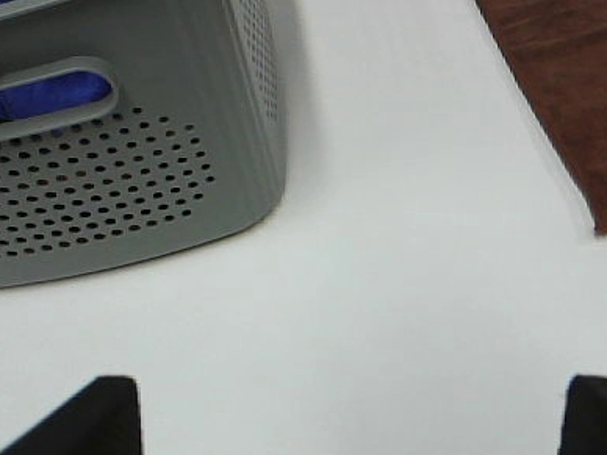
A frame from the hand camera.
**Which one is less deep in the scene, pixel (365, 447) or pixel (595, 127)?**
Pixel (365, 447).

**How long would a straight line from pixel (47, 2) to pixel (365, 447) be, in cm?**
Approximately 25.1 cm.

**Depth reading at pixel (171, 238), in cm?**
Approximately 47.5 cm.

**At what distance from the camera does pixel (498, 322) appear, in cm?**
Approximately 41.4 cm.

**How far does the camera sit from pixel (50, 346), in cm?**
Approximately 46.5 cm.

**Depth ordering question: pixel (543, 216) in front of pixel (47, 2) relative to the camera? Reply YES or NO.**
NO.

